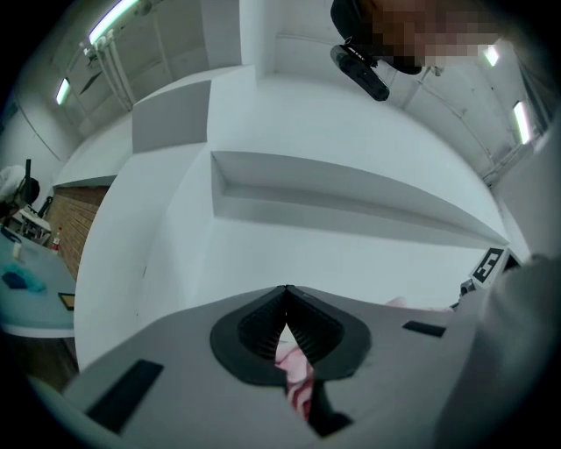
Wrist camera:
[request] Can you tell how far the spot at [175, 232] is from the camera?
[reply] 10.0 in or so.
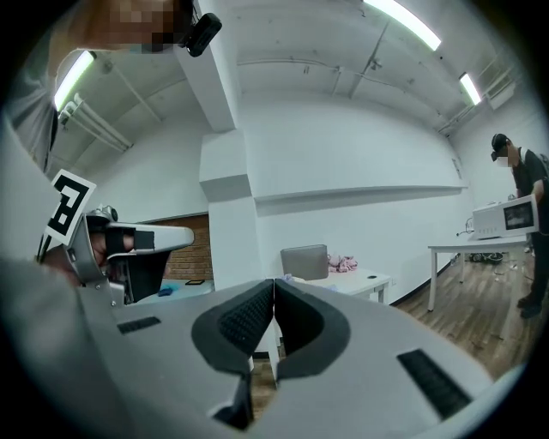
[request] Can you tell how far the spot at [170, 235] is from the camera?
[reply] 4.2 in or so.
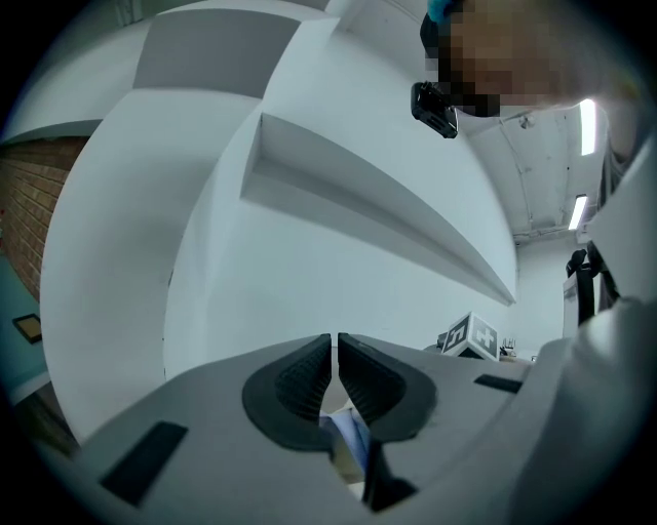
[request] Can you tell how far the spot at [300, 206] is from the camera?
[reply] 16.7 in or so.
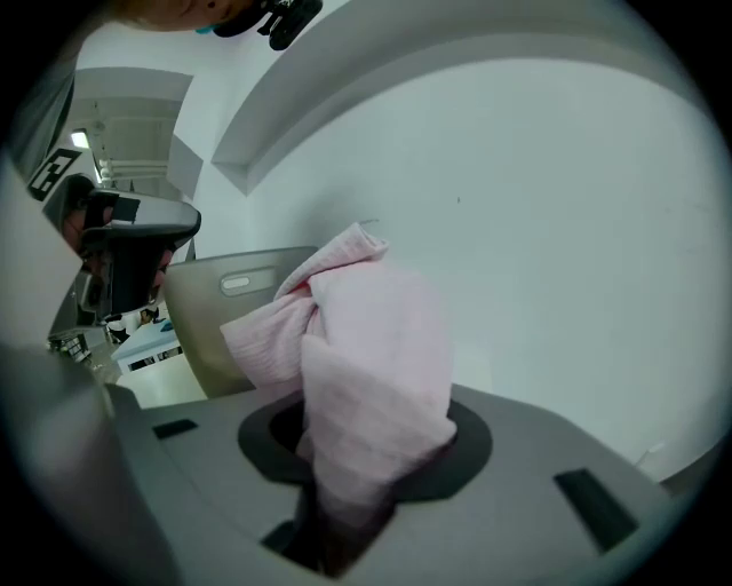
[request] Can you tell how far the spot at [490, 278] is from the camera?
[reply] 9.7 in or so.
